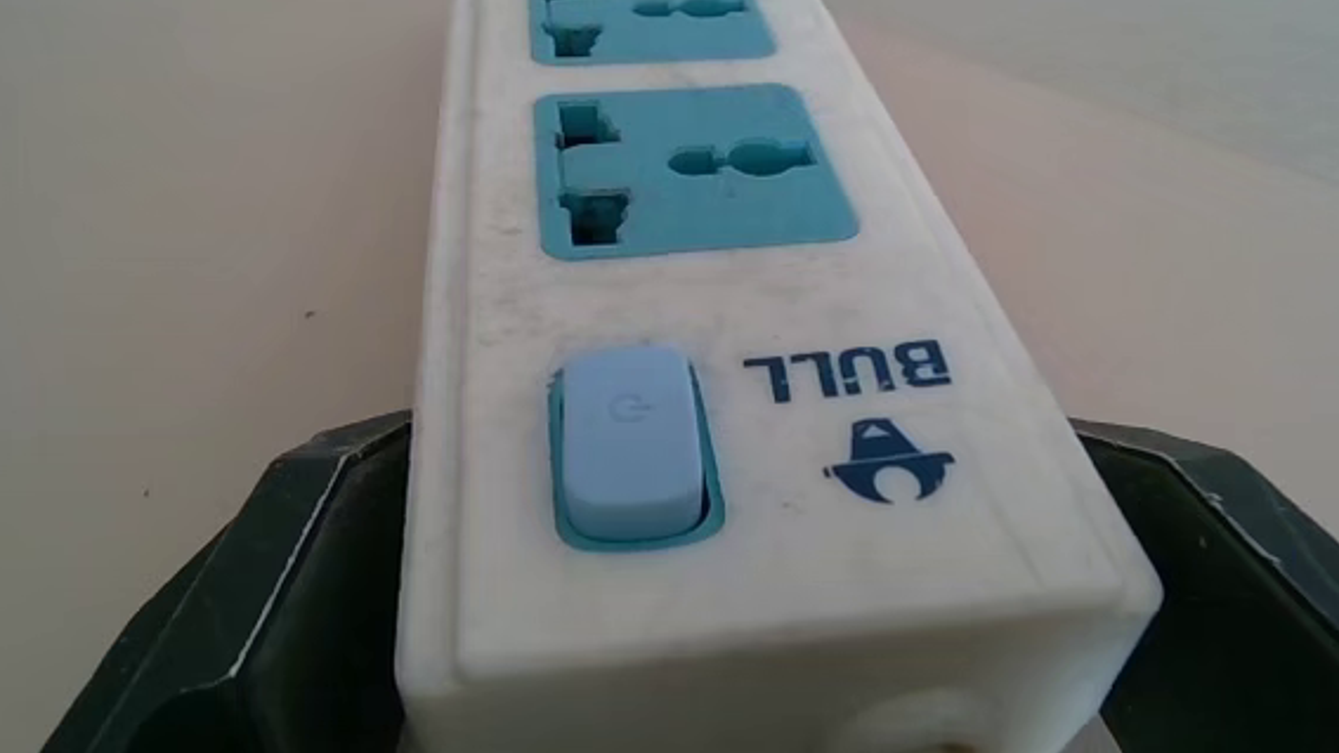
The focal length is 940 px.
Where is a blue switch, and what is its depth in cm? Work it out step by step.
Pixel: (634, 459)
Edge pixels: (562, 450), (700, 438)
Apparent size = √((700 − 562)² + (450 − 438)²) = 139 px
Real size ≈ 1.0 cm
Distance from the camera = focal length × real size / apparent size = 940 × 1.0 / 139 = 6.8 cm
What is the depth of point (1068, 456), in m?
0.070
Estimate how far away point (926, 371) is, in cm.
7.6
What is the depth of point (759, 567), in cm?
6.4
